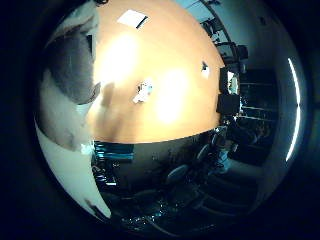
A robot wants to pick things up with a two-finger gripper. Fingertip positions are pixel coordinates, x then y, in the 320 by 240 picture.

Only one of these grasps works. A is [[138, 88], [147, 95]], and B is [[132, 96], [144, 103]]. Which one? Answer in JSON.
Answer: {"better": "A", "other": "off_balance"}

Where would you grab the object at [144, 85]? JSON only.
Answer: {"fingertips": [[137, 88], [149, 95]]}

